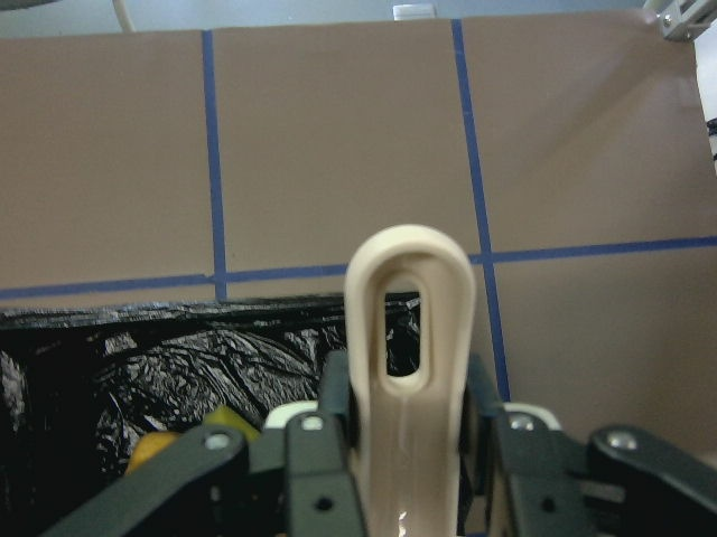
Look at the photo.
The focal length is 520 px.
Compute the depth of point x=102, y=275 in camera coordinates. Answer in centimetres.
Maybe 43.8 centimeters.
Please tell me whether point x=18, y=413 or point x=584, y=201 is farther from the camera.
Point x=584, y=201 lies farther out.
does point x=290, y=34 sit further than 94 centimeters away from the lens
No.
